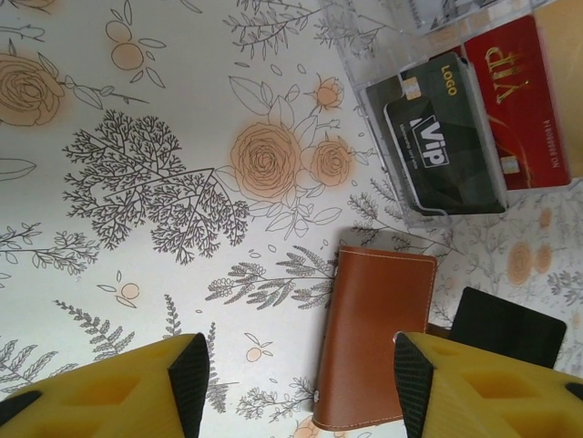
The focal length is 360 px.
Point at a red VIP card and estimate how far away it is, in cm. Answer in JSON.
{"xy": [505, 55], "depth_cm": 17.9}
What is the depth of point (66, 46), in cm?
14.0
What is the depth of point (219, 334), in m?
0.181
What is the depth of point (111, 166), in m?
0.151
